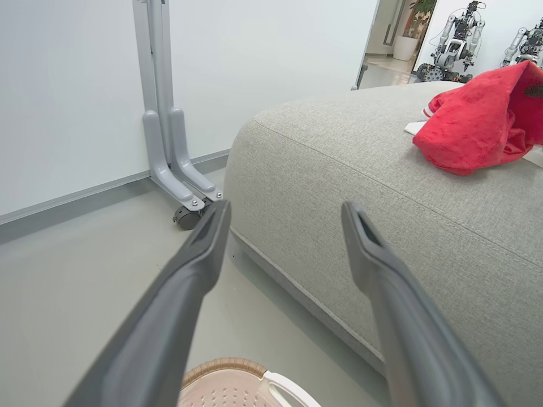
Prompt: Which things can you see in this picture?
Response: I can see a grey upholstered seat, a red cloth item, a white panel on a wheeled stand, part of a basket with a white handle, robots in the background, a potted plant and two gripper fingers.

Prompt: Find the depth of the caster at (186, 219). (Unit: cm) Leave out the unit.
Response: 67

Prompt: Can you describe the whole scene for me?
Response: Two grey gripper fingers reach into a room with a smooth grey floor, beside a large piece of furniture covered in light grey fabric. A bright red cloth item lies on top of the furniture, and a white panel on a wheeled metal stand is at the left. Part of a basket shows at the bottom, and there are wheeled robots in the background at the upper right.

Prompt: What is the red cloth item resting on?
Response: It is resting on top of the light grey upholstered furniture.

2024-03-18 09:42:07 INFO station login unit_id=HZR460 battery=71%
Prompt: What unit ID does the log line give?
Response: The log line gives the unit ID as HZR460.

